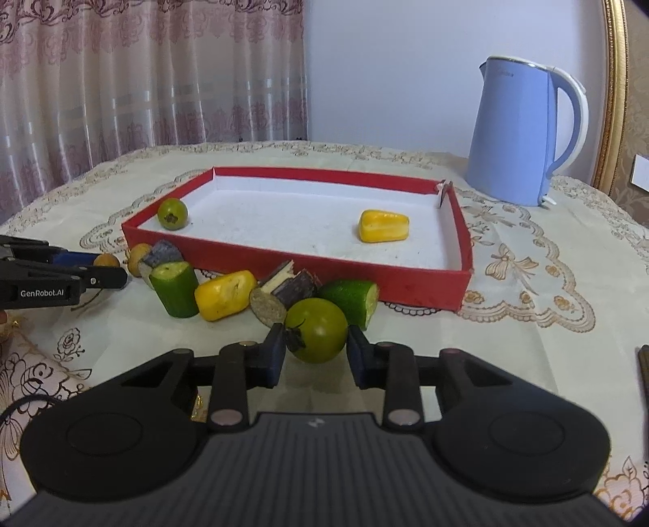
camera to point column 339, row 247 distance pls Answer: 28.0 centimetres
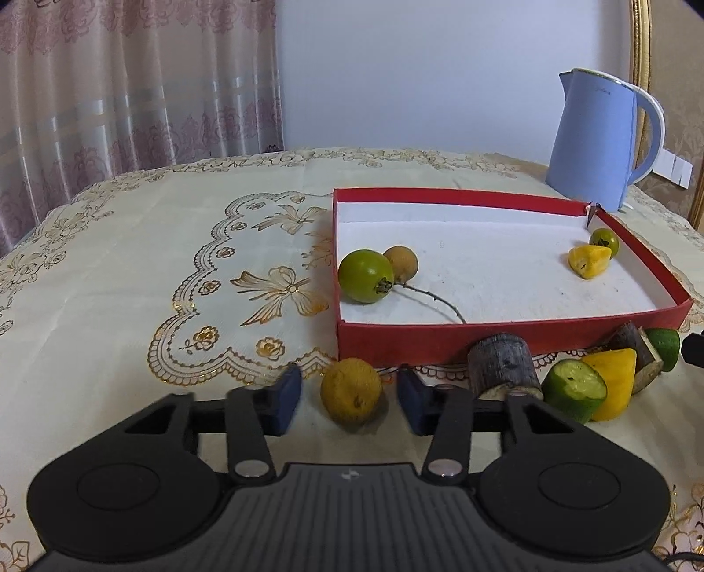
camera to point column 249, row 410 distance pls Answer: 8.4 centimetres
